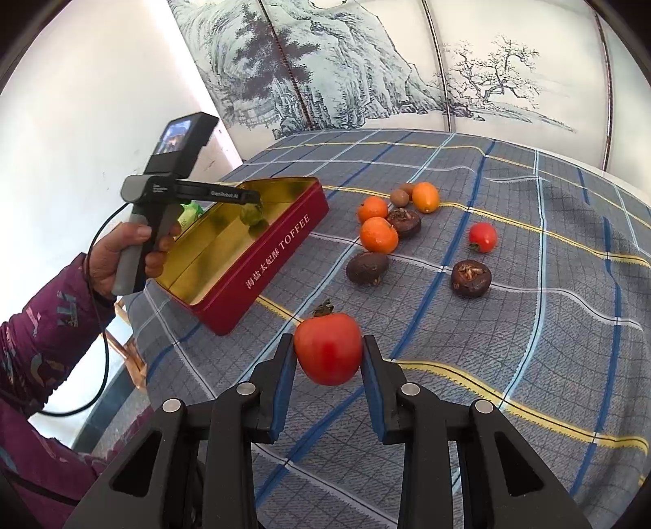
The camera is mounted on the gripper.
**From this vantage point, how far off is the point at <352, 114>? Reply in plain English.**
Maybe 706 mm.

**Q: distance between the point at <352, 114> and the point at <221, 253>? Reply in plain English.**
Best guess: 657 mm.

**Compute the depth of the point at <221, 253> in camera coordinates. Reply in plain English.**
Its depth is about 362 mm.

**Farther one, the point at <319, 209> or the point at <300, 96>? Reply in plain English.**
Looks like the point at <300, 96>.

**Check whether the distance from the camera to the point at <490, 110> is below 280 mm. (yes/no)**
no

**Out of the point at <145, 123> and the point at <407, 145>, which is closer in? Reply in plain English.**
Pretty sure it's the point at <407, 145>.

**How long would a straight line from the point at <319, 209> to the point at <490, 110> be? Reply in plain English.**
Somewhere around 583 mm.

